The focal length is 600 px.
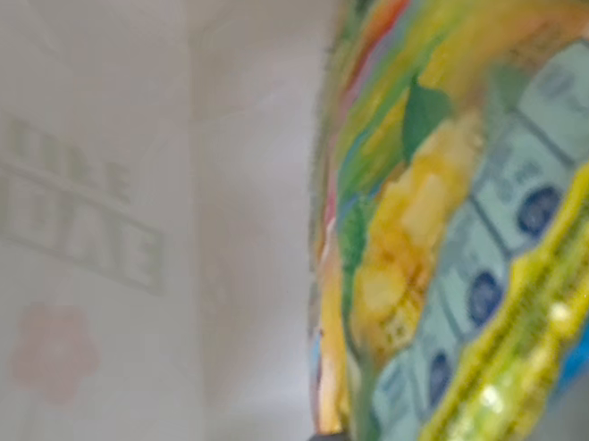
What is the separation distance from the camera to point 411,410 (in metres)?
0.071

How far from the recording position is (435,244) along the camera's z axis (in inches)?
2.92

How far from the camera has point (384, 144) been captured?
0.294 ft

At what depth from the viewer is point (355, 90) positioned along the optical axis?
10.4 centimetres

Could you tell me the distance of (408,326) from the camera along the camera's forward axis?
0.246ft

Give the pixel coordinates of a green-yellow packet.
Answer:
[496,239]

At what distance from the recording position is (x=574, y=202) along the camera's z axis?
0.060 m

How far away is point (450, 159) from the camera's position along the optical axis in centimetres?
7.7
